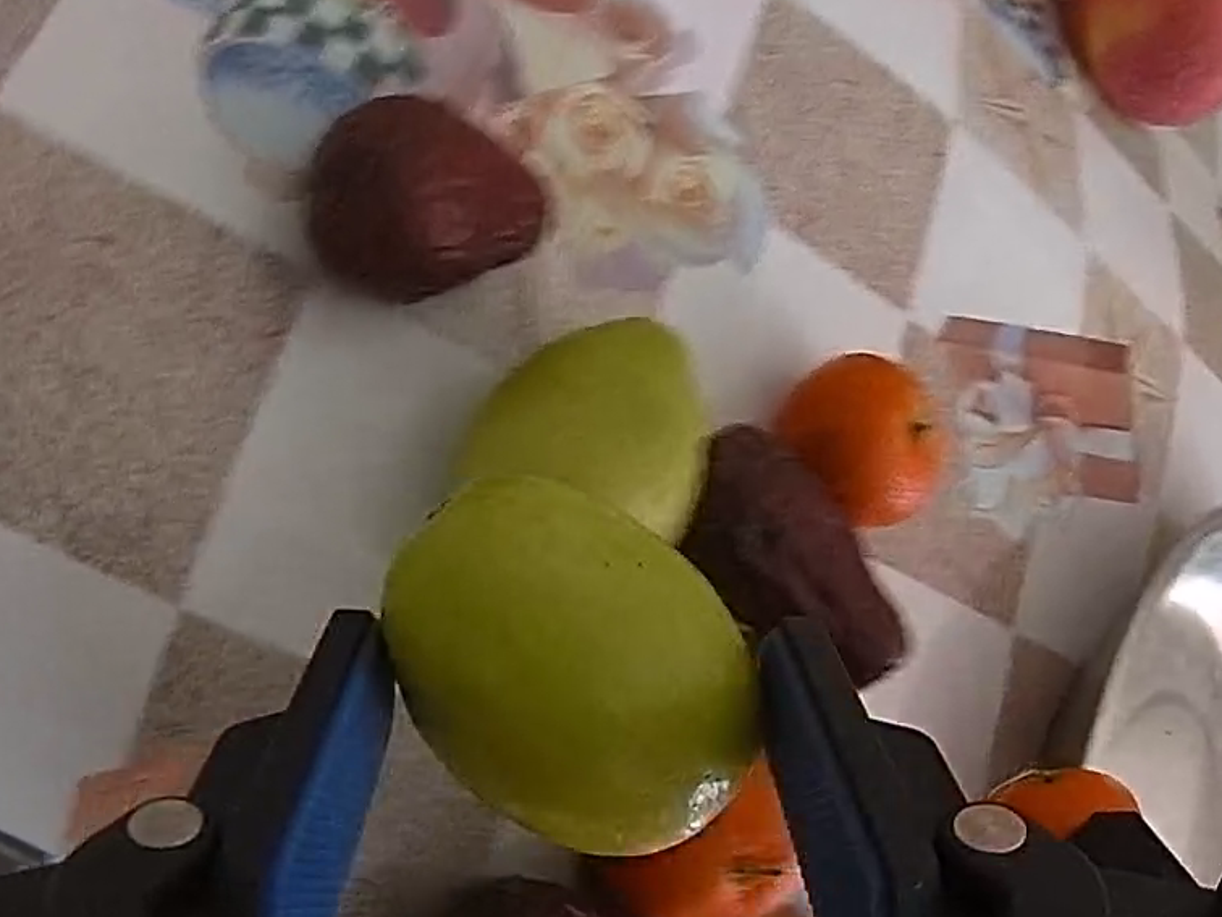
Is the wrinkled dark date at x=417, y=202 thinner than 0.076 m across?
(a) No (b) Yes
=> b
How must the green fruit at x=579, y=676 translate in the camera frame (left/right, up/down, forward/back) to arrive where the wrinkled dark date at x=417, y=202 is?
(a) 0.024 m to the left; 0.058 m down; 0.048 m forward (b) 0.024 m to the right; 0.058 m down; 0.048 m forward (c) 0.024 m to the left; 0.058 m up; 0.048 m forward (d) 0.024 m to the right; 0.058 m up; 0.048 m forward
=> c
